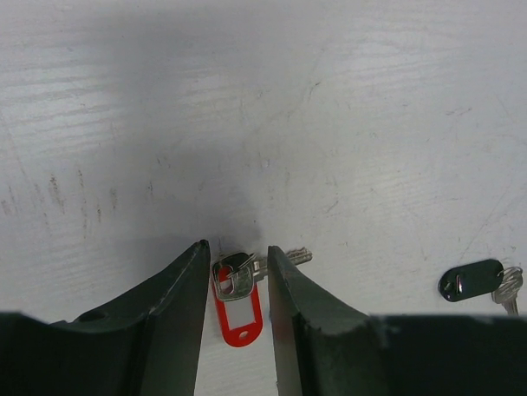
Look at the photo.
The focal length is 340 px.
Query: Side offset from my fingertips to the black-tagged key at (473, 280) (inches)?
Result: 5.8in to the right
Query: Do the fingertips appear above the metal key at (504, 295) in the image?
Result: yes
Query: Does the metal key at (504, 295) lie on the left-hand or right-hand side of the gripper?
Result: right
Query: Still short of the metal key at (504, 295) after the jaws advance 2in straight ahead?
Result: no
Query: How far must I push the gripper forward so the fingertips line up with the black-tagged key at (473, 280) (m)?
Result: roughly 0.022m
